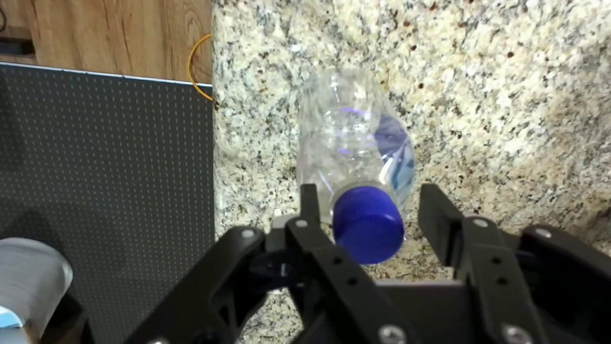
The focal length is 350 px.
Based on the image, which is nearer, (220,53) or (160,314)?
(160,314)

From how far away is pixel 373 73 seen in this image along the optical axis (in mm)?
295

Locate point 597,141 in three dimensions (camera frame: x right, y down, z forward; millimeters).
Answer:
(274, -30, 332)

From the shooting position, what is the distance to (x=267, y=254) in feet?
0.377

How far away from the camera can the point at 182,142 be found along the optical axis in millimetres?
1253

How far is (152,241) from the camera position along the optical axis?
1472mm

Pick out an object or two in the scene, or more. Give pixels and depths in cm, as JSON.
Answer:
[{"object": "blue cap", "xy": [367, 224], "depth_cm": 14.0}]

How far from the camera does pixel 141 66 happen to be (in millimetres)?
1128

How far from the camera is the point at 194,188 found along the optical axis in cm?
135.0

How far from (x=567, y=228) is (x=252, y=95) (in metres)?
0.364

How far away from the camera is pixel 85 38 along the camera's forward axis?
42.76 inches

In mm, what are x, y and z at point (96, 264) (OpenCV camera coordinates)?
(-921, 398, 1528)

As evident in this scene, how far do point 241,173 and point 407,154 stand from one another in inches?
7.78

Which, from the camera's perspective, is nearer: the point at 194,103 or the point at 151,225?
the point at 194,103

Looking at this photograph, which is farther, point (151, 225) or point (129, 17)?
point (151, 225)

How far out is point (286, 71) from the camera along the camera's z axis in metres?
0.295

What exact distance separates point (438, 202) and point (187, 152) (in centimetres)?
123.3

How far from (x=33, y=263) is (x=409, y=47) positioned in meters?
1.645
